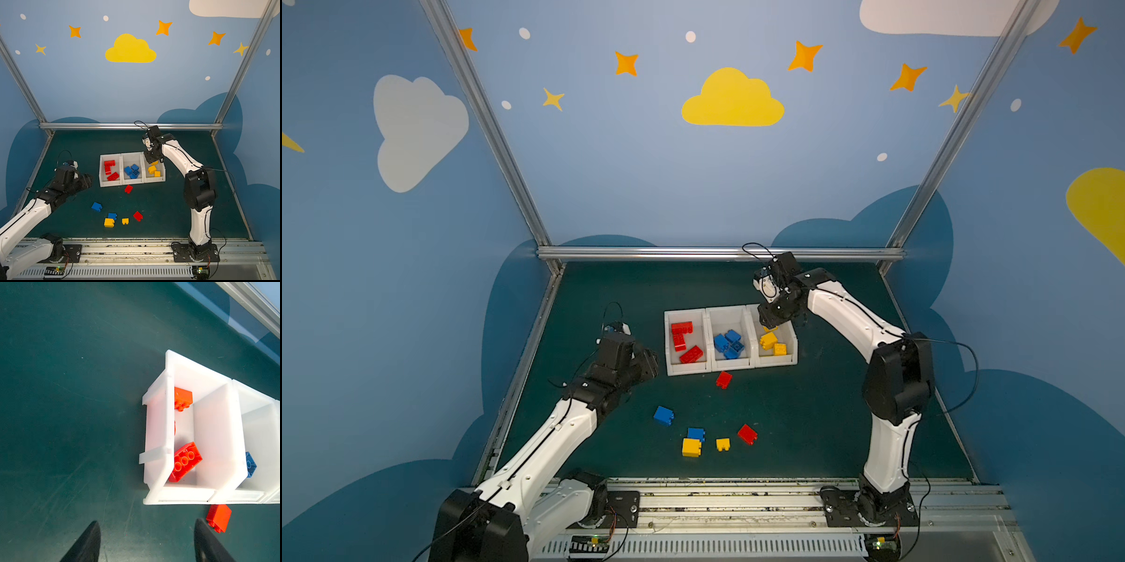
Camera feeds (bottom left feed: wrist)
Seen from the wrist camera, the loose red brick at (219, 517) is offset from the fingertips by 120 mm to the right.
